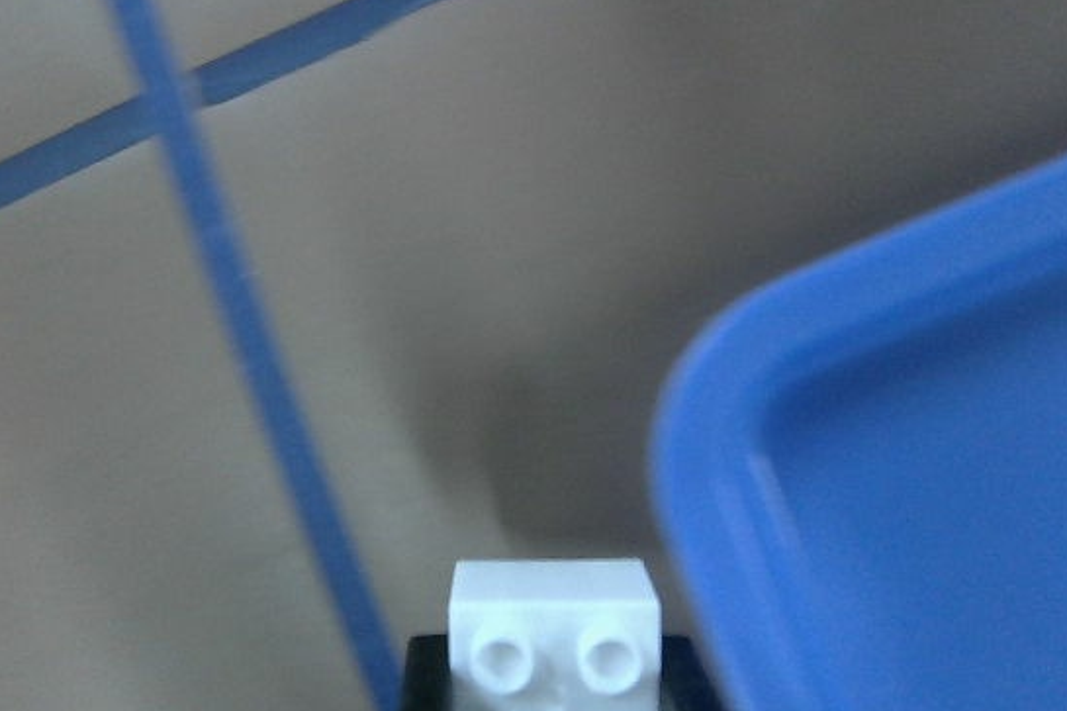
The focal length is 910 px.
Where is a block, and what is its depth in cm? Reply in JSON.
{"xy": [555, 641], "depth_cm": 14.3}
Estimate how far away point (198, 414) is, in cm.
22.5
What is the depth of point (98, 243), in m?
0.225
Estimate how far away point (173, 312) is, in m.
0.224
